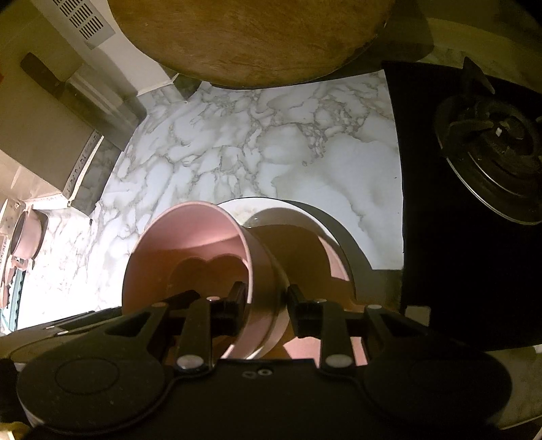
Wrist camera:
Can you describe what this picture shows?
A black gripper reaches over pink and white dishes on a marble-patterned countertop, with a gas stove to the right and a brown rounded object at the top.
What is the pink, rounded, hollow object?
A pink bowl
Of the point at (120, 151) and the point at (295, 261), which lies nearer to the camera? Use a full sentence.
Between the point at (120, 151) and the point at (295, 261), the lens is nearest to the point at (295, 261).
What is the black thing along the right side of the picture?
A gas stove
